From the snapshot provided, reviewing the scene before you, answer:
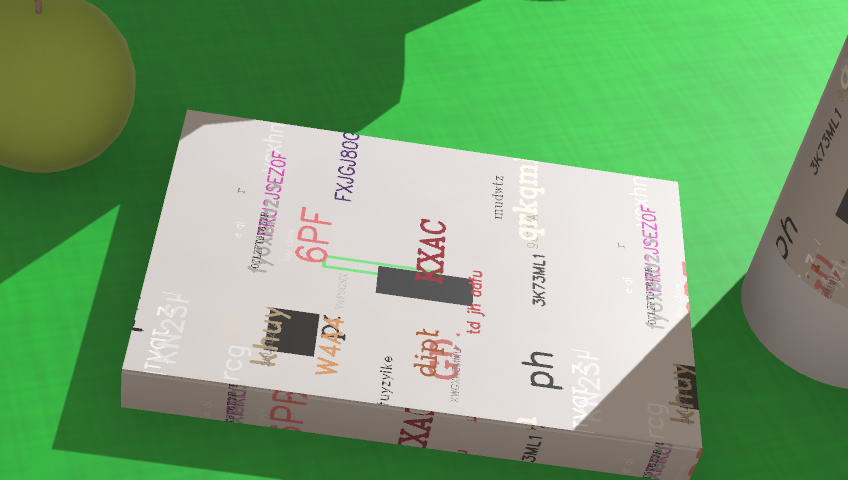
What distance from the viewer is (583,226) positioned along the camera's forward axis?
605mm

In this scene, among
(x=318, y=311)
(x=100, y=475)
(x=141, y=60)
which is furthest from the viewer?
(x=141, y=60)

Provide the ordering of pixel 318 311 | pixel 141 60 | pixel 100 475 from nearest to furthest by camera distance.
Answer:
pixel 100 475 < pixel 318 311 < pixel 141 60

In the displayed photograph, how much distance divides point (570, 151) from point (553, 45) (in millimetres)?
72

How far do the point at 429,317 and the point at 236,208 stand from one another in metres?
0.086

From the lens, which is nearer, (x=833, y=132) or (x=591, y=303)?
(x=833, y=132)

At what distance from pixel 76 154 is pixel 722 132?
28.2 centimetres

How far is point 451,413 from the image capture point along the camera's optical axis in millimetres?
530

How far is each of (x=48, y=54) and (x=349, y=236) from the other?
12.8 centimetres

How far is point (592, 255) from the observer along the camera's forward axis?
0.594 metres

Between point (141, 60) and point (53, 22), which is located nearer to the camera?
point (53, 22)

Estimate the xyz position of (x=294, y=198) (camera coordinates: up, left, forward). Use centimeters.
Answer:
(1.6, 4.9, 59.2)

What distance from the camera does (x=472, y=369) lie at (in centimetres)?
54.5

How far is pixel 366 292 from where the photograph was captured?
0.564 m

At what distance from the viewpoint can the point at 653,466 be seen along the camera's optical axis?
543 mm

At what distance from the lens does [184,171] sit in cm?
59.4

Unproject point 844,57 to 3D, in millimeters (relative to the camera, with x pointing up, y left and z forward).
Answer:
(62, -143, 532)

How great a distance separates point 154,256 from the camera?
0.561 meters

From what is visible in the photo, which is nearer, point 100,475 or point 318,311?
point 100,475

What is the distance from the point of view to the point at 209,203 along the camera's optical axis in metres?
0.584

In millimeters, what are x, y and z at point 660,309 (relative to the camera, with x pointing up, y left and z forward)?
(-26, -88, 580)

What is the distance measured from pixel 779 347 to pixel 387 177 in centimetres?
16.3

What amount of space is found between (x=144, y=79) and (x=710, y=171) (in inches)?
9.58
